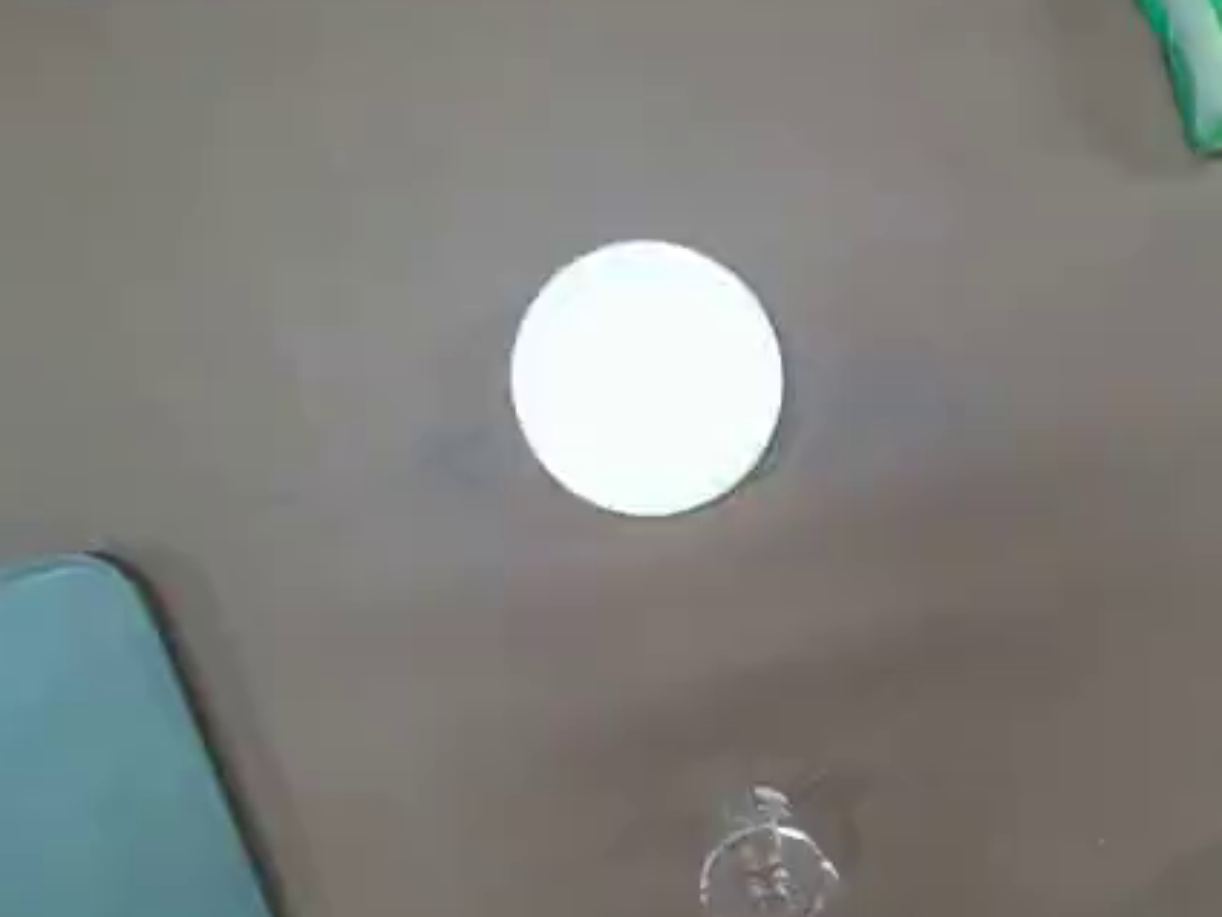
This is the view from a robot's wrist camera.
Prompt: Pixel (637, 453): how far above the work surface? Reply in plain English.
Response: It's 3.9 centimeters up.

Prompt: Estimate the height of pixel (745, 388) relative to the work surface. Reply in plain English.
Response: It's 4.0 centimeters up.

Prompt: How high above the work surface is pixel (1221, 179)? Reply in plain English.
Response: It's 0.0 centimeters up.

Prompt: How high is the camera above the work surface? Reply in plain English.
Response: The camera is at 55.3 centimeters.

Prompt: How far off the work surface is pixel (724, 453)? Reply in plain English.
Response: Its height is 4.2 centimeters.

